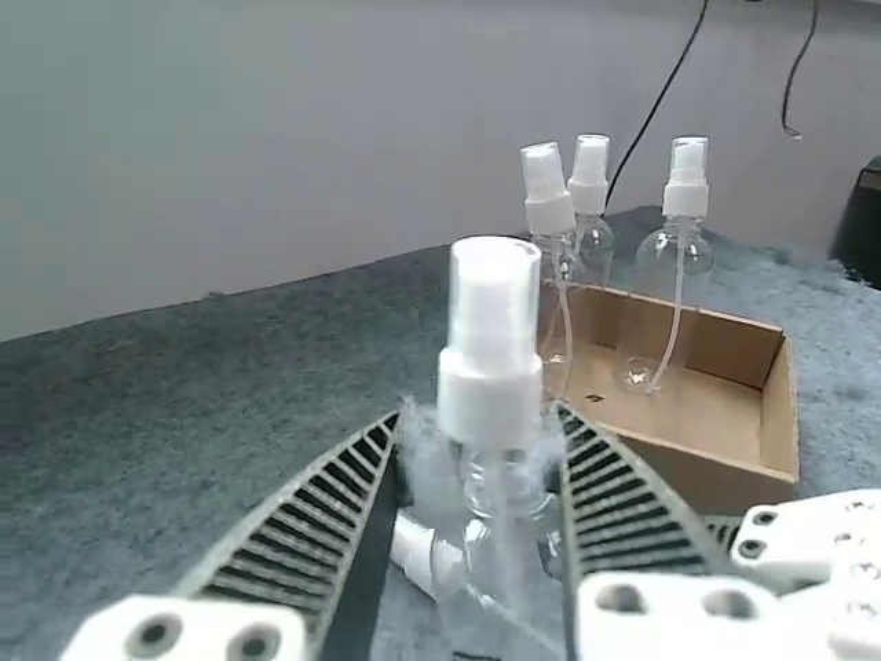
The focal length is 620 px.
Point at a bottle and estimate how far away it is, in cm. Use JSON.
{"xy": [675, 258], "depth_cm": 33.2}
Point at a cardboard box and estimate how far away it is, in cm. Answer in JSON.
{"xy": [717, 430], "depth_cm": 35.7}
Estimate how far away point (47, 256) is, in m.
0.38
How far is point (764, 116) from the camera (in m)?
0.76
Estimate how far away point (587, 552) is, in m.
0.09
